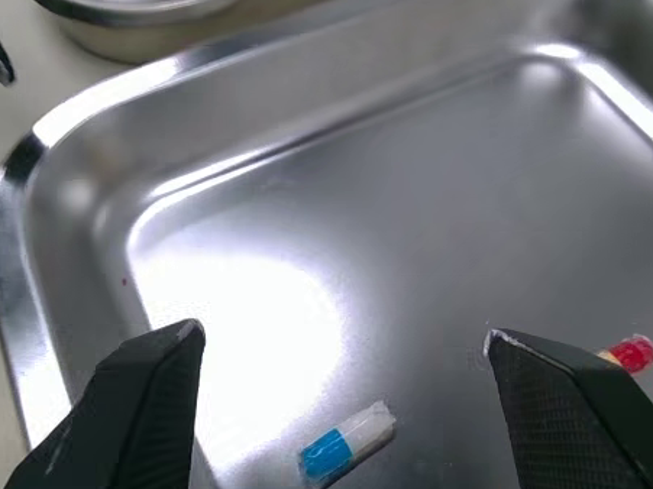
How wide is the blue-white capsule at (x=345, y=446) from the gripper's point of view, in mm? 10
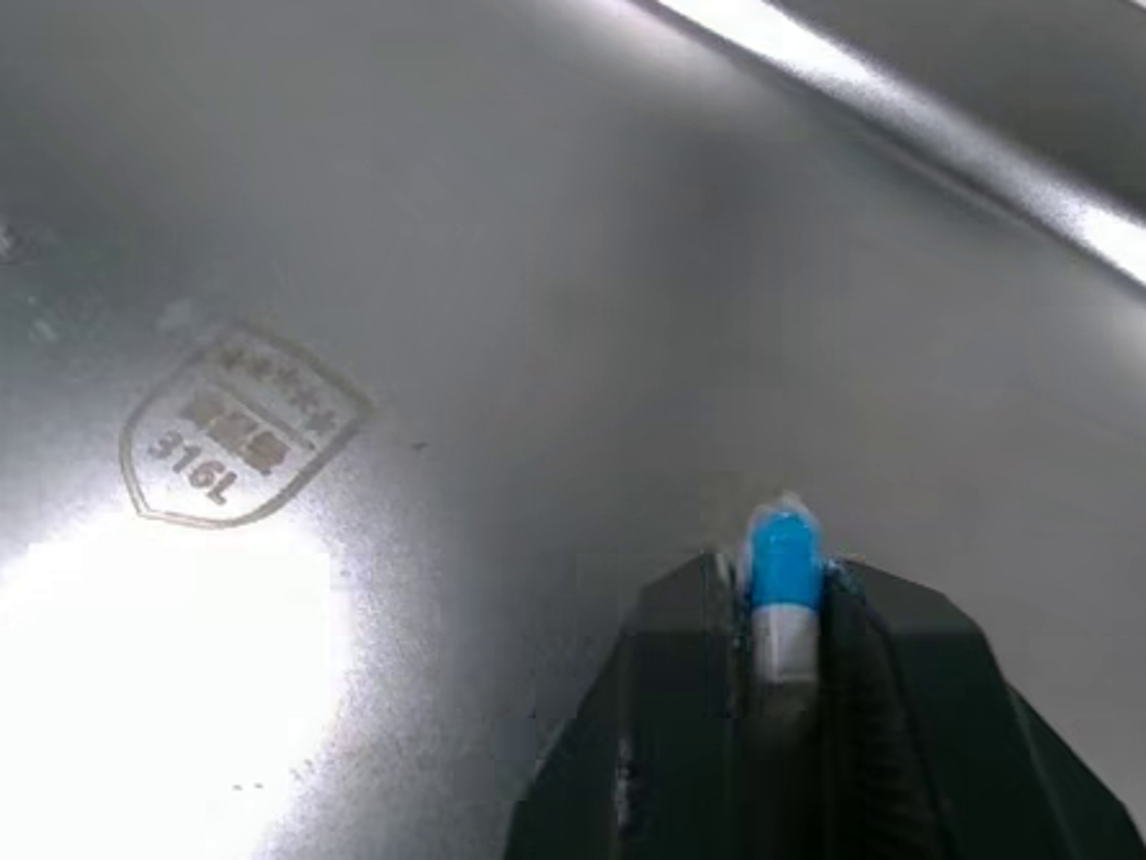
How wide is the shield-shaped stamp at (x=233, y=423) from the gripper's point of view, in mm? 24
